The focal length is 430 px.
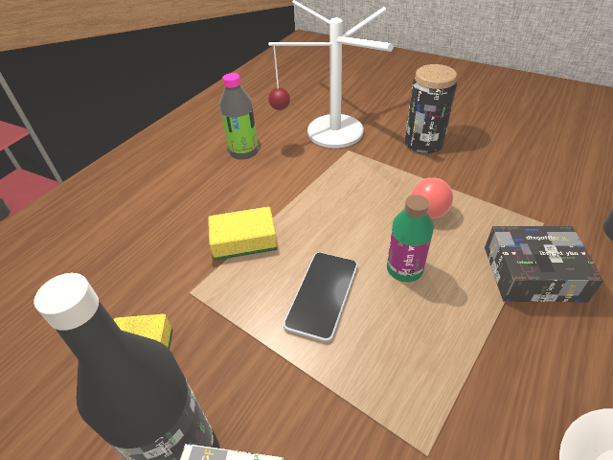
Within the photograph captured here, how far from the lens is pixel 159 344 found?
343mm

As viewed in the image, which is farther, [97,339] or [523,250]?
[523,250]

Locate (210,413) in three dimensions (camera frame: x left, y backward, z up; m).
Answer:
(0.113, -0.498, -0.215)

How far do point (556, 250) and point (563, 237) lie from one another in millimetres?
32

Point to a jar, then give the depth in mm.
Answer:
[430,107], 765 mm

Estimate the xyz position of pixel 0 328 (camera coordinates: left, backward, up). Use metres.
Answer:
(0.428, -0.594, -0.137)

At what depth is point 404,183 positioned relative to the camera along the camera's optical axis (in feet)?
2.546

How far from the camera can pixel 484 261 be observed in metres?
0.639

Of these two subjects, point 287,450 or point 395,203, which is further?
point 395,203

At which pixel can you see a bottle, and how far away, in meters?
(238, 119), 0.790 meters

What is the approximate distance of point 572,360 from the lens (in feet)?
1.721

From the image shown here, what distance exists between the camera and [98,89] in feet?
8.261

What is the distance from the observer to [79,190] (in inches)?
31.74

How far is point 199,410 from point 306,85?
85.8 cm

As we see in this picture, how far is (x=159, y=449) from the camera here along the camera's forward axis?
34.7 cm

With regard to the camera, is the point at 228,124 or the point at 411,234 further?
the point at 228,124

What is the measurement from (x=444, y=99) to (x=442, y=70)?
0.054 meters

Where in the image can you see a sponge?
(241, 233)

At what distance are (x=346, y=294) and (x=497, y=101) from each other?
2.166ft

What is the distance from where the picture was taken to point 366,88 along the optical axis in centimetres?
104.2
